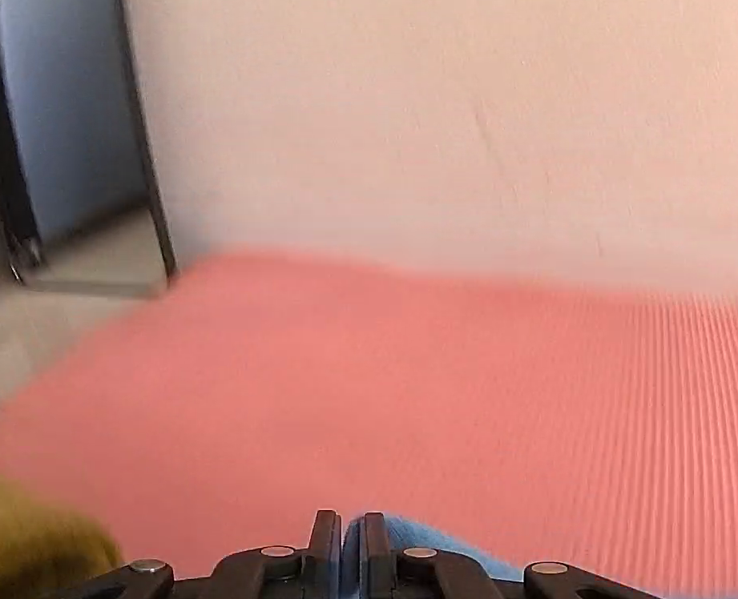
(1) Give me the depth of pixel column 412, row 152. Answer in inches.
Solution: It's about 25.1 inches away.
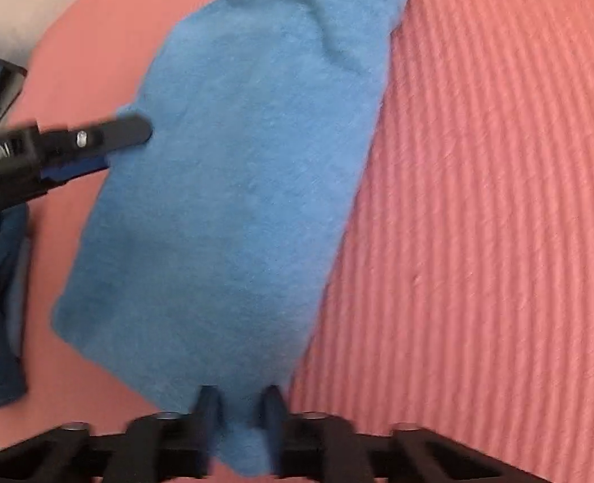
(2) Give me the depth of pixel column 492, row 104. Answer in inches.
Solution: It's about 6.9 inches away.
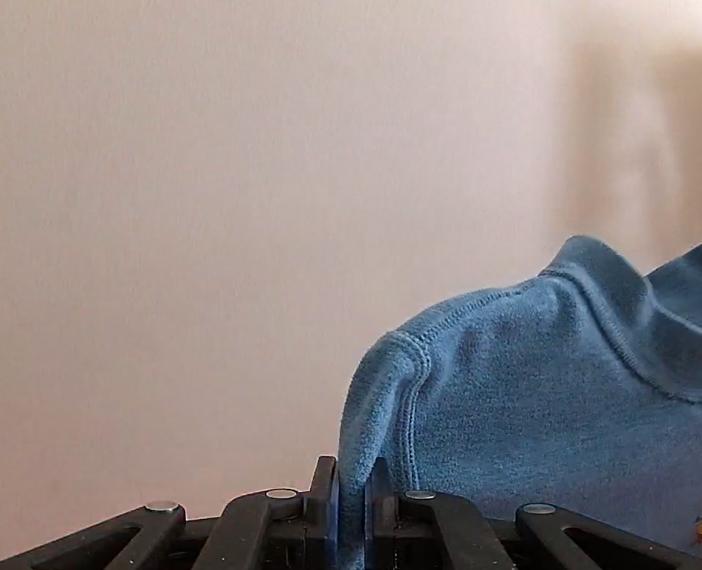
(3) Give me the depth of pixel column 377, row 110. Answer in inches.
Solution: It's about 21.3 inches away.
